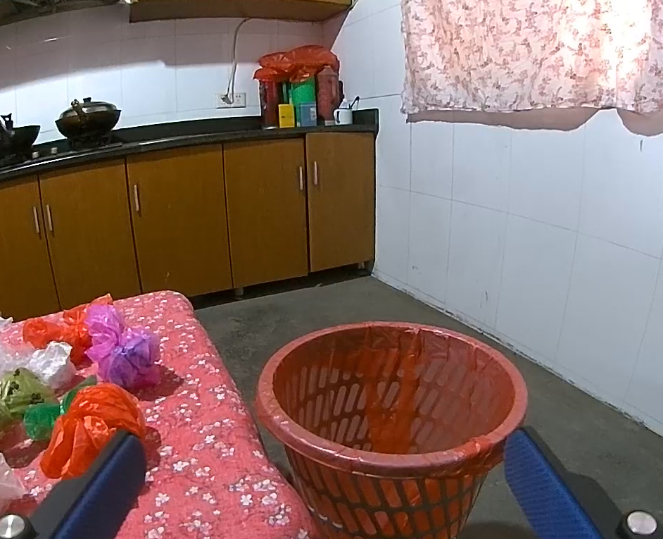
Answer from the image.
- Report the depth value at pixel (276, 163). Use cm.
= 187.5
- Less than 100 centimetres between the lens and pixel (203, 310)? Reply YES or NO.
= NO
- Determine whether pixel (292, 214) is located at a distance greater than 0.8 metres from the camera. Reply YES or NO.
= YES
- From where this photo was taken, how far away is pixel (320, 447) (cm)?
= 32.5
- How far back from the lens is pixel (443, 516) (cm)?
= 35.7
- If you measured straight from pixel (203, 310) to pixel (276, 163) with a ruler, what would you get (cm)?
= 73.6
